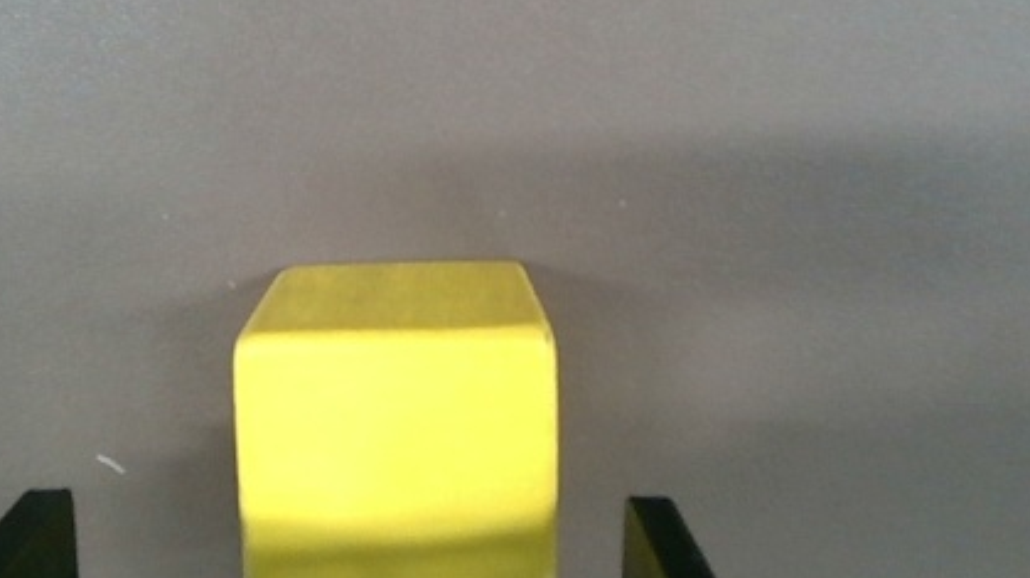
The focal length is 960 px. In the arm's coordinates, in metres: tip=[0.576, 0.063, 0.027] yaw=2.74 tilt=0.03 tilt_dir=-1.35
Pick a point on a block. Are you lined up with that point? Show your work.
Block: pixel (397, 443)
Spot straight below the gripper: (358, 522)
Error right in the picture: about 0.008 m
Error up in the picture: about 0.022 m
Picture right, in the arm's axes = (cos(yaw), sin(yaw)) = (cos(2.74), sin(2.74)) = (-0.920, 0.391)
Picture up, in the arm's axes = (-sin(yaw), cos(yaw)) = (-0.391, -0.920)
Move = error right * picture right + error up * picture up = 0.008 * (-0.920, 0.391) + 0.022 * (-0.391, -0.920) = (-0.016, -0.017) m
Target = tip + move = (0.576, 0.063) + (-0.016, -0.017) = (0.560, 0.046) m
Distance to move = sqrt((-0.016)^2 + (-0.017)^2) = 0.023 m
Lined up (within 0.02 m)? 0.023 >= 0.02, so no
